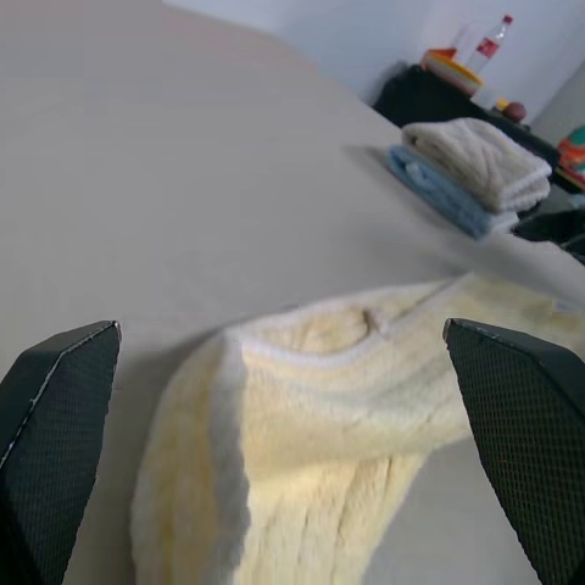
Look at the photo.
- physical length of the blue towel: 0.154 m
